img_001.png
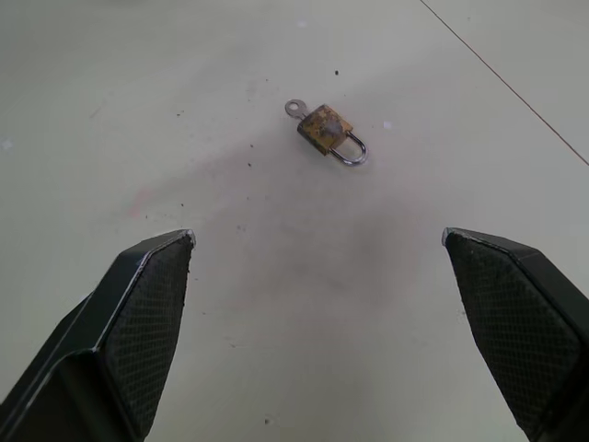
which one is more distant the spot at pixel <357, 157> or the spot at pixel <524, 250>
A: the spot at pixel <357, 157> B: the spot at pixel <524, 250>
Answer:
A
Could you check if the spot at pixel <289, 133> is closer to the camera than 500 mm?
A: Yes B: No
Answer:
A
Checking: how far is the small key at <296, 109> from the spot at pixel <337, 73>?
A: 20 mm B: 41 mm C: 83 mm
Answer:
B
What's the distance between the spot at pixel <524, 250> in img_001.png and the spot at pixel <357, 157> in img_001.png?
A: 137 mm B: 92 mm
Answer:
A
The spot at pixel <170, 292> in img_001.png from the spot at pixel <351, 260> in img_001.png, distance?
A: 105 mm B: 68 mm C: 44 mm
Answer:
A
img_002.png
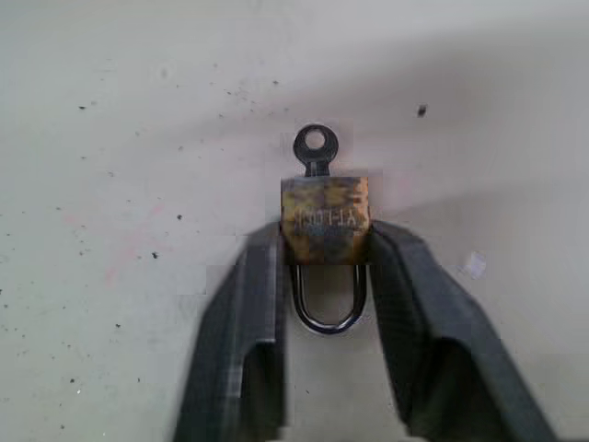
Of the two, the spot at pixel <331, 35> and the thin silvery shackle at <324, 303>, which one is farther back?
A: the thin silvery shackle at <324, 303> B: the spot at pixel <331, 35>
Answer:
B
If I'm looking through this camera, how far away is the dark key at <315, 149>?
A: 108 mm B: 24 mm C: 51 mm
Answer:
A
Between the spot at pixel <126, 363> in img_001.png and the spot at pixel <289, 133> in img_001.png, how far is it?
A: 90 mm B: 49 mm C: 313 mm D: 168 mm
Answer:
D
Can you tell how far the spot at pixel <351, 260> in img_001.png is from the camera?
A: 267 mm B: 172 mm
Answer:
B
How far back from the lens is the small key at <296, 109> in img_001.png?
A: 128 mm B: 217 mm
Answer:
B
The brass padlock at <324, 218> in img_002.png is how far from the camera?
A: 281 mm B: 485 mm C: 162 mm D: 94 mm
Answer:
D
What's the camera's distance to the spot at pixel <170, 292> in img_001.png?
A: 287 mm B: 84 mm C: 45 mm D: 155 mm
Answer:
B
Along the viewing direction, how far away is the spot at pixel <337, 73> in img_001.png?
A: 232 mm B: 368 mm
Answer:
A
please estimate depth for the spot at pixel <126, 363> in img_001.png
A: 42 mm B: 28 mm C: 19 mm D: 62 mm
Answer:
D
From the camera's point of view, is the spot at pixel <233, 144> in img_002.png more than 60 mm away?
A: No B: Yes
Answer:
B
